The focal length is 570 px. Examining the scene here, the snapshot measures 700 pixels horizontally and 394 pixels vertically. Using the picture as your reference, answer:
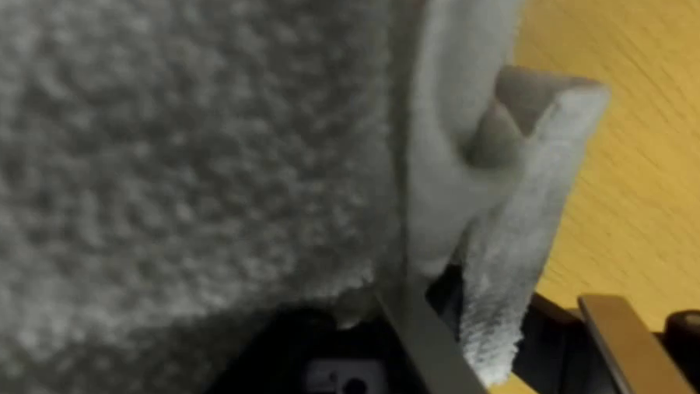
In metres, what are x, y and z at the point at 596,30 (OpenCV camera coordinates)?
(0.078, -0.053, 0.181)

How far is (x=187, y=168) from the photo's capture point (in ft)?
0.306

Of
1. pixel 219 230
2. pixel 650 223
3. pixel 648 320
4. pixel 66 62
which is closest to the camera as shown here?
pixel 66 62

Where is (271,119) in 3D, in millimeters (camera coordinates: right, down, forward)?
(-13, -13, 98)

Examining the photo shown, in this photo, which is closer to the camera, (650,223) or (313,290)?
(313,290)

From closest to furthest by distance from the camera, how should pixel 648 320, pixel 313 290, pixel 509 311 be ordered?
pixel 313 290
pixel 509 311
pixel 648 320

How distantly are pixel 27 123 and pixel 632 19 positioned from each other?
0.570 ft

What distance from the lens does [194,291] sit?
0.335 ft

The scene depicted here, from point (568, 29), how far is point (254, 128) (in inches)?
4.92

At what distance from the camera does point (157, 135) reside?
0.292ft

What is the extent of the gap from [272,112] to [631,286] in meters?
0.206

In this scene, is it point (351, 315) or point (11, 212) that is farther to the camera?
point (351, 315)

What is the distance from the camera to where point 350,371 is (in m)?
0.112

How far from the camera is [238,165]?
98 millimetres

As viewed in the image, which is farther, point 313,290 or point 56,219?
point 313,290

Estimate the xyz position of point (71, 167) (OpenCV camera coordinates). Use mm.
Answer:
(-40, -4, 84)

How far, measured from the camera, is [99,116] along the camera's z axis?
0.084 meters

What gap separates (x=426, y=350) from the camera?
104 millimetres

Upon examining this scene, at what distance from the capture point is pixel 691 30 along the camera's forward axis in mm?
186

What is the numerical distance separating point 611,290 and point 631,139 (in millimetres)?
73

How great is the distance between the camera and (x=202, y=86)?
0.296 feet

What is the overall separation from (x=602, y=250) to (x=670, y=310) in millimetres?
58
